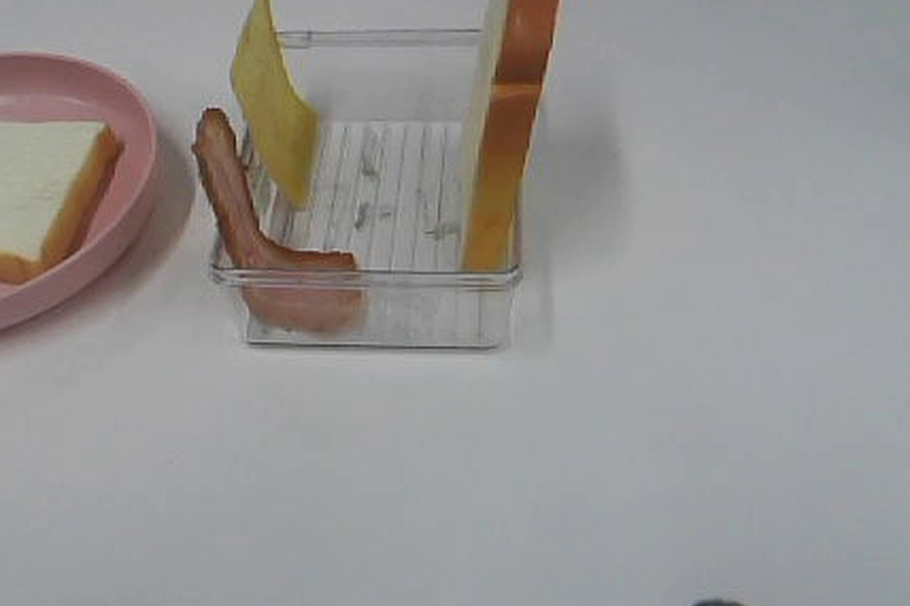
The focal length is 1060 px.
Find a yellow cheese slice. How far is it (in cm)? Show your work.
Location: (281, 120)
Edge pixels: (245, 27), (310, 193)
Size in pixels = √((310 - 245)² + (193 - 27)²) = 178 px
Real size ≈ 8.9 cm
Depth = focal length · real size / size in pixels = 1060 · 8.9 / 178 = 53.0 cm
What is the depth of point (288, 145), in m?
0.538
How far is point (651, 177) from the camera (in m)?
0.543
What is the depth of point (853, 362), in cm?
45.6
